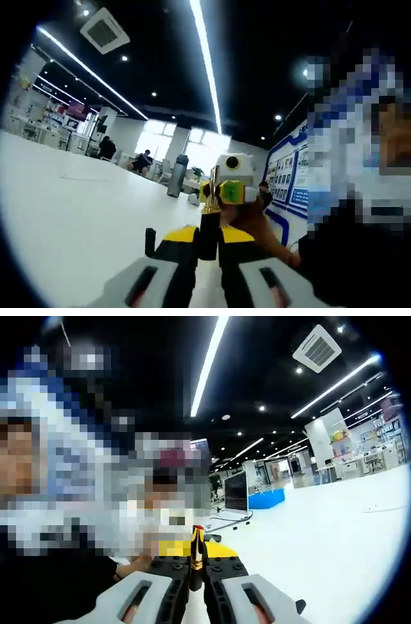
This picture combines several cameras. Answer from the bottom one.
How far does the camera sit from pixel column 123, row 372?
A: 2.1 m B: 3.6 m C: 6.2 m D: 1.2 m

D

